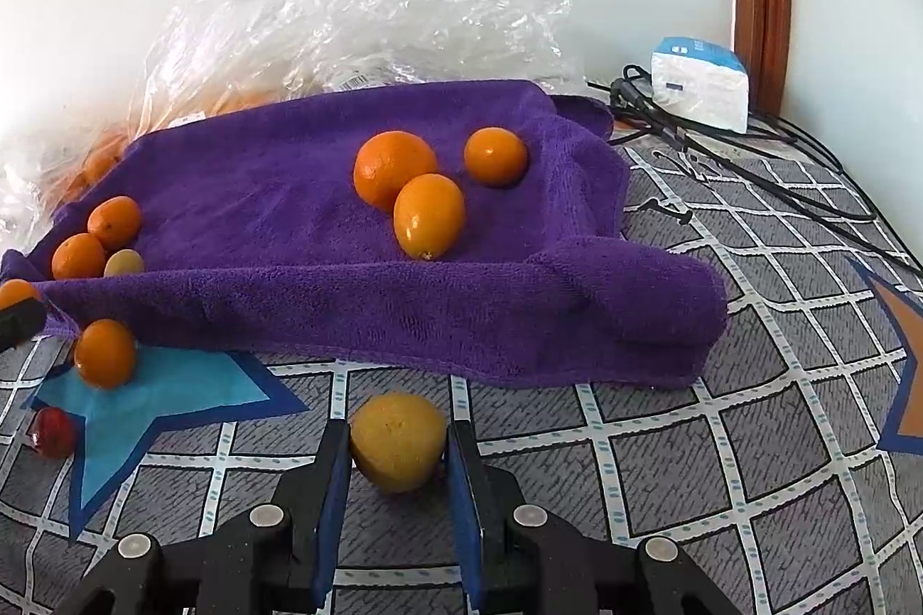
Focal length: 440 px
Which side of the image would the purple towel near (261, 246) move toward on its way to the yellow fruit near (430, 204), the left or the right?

right

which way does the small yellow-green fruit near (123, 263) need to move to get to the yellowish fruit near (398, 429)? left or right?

right

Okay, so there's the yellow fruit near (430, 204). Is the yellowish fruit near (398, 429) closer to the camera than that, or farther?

closer

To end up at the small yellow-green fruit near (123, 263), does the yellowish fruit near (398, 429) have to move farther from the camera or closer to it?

farther

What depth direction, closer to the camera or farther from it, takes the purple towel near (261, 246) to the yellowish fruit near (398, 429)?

closer

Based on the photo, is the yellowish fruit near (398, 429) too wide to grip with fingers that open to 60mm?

no

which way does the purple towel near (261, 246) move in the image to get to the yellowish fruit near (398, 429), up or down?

down

